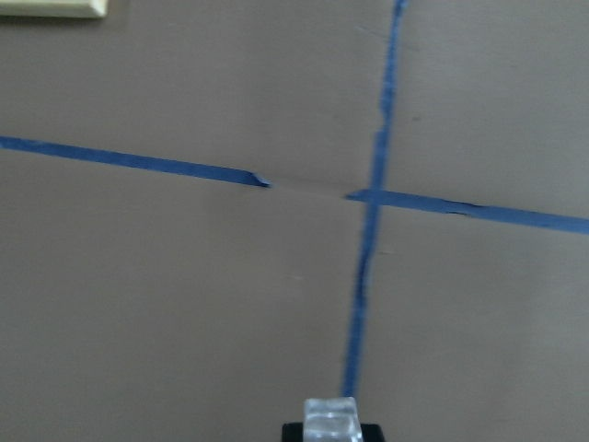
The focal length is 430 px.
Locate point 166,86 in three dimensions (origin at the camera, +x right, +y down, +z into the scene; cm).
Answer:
(-9.8, -10.1, 32.1)

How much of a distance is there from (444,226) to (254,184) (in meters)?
0.135

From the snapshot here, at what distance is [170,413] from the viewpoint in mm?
303

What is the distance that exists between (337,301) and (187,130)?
166 millimetres

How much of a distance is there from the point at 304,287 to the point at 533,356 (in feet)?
0.505

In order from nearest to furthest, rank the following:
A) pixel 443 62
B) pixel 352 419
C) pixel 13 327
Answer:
1. pixel 352 419
2. pixel 443 62
3. pixel 13 327

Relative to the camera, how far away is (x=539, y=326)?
0.273 m

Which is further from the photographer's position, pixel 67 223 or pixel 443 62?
pixel 67 223

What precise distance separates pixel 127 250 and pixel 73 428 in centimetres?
13.7

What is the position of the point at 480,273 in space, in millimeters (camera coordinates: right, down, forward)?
(122, 36, 280)

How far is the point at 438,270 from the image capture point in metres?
0.284

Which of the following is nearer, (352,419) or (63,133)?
(352,419)

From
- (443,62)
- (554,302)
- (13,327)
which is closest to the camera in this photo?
(554,302)

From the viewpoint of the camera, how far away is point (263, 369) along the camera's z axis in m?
0.295

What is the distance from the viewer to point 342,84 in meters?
0.302

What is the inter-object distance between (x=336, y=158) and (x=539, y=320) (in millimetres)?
170

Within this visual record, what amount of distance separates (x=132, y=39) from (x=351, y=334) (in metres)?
0.274

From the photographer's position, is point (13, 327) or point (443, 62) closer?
point (443, 62)

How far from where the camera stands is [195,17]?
32.2 centimetres

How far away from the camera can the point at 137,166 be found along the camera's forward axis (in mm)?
320

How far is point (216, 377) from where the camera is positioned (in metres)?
0.300

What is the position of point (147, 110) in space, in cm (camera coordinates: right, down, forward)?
(-11.2, -8.2, 32.2)

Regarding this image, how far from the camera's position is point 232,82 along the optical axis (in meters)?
0.314
